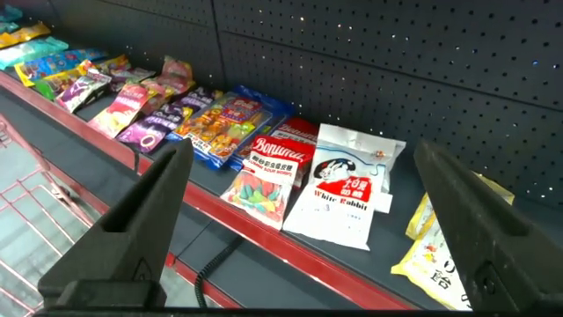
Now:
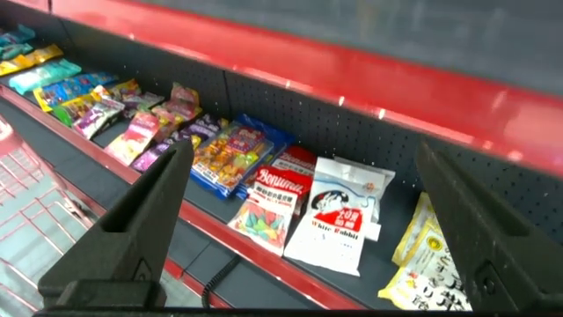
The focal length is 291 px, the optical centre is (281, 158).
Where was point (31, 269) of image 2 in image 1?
[14, 258]
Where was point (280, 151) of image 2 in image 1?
[279, 123]
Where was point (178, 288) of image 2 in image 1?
[170, 277]
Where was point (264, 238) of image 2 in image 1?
[261, 210]
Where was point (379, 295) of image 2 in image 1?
[393, 271]
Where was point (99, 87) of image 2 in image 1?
[86, 61]
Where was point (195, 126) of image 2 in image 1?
[187, 98]
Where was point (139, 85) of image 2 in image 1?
[129, 61]
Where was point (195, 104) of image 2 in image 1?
[188, 77]
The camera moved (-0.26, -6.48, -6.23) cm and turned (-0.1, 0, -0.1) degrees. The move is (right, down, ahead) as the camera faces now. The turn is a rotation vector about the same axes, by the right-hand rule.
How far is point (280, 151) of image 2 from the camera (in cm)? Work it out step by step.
Match in image 1: (279, 123)
Lens distortion: small
Without the rotation = (279, 123) rotated by (0.1, 0, 0.1) degrees = (279, 122)
Parallax in y = 122 − 151 = -29 px
Pixels from centre = 122 − 158 = -36 px
Depth = (focal length × move down − pixels from centre × move ahead) ÷ parallax = (291 × (-6.48) − (-36) × (-6.23)) ÷ (-29) = (-1885.68 − 224.28) ÷ (-29) = -2109.96 ÷ (-29) = 72.8 cm
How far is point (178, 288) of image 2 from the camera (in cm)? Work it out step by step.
Match in image 1: (170, 277)
Lens distortion: small
Without the rotation = (170, 277) rotated by (0.1, 0, 0.1) degrees = (170, 276)
Parallax in y = 276 − 288 = -12 px
Pixels from centre = 276 − 158 = 118 px
Depth = (focal length × move down − pixels from centre × move ahead) ÷ parallax = (291 × (-6.48) − 118 × (-6.23)) ÷ (-12) = (-1885.68 − (-735.14)) ÷ (-12) = -1150.54 ÷ (-12) = 95.9 cm
